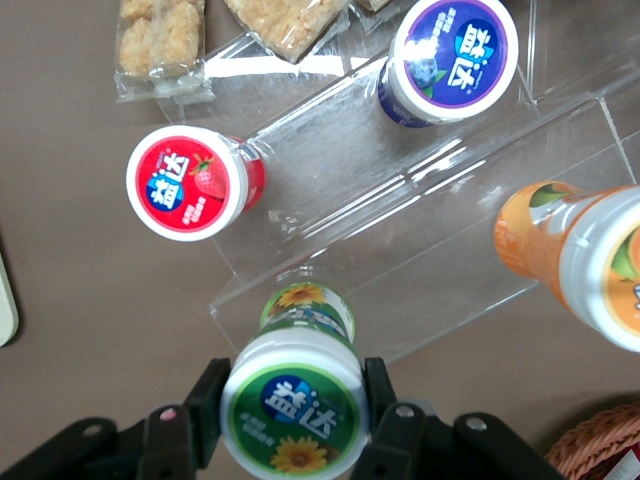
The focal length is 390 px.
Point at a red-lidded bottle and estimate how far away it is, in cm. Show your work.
Position in the image: (191, 182)
Edge pixels: (196, 127), (196, 239)
Size in the image = 239 − 127 = 112 px
Real size ≈ 5.2 cm
Depth = focal length × real size ÷ size in the image = 390 × 5.2 ÷ 112 = 18.1 cm
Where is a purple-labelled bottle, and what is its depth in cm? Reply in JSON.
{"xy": [452, 60], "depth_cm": 16.6}
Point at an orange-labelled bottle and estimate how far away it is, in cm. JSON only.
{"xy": [575, 262], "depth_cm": 12.8}
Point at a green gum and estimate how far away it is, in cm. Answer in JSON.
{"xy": [293, 405], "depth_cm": 12.8}
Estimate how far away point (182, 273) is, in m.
0.37
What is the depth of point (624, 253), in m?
0.12
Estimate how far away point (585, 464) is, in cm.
33.2
